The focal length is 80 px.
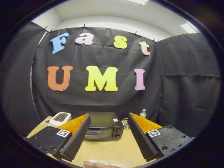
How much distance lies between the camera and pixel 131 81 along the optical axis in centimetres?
88.2

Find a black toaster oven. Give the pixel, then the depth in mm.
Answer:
(103, 129), 342 mm

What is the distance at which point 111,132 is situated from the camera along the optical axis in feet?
1.16

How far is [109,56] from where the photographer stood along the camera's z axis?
88.3cm

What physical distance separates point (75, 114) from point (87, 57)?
2.310 ft

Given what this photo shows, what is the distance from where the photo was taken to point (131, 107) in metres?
0.85

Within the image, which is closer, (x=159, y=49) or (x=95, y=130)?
(x=95, y=130)

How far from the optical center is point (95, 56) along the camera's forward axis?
0.83 m

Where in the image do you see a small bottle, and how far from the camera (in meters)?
(143, 113), 0.581 meters

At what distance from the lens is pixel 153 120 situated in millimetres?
939

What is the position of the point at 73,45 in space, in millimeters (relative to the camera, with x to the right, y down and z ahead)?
(-470, -559, 765)

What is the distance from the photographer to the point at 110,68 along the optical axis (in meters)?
0.86

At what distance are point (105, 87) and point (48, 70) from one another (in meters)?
0.71

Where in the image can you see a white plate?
[95, 160]

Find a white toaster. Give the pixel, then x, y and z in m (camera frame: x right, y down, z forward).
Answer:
(60, 119), at (-0.367, 0.284, 0.399)

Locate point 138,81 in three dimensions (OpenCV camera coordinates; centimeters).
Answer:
(31.8, -3.3, 89.0)

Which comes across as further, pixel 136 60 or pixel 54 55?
pixel 136 60

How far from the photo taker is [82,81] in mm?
751

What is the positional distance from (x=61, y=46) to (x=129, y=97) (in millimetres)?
1131

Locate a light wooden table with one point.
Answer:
(112, 149)

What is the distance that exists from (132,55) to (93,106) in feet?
2.92

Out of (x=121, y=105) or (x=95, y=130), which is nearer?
(x=95, y=130)
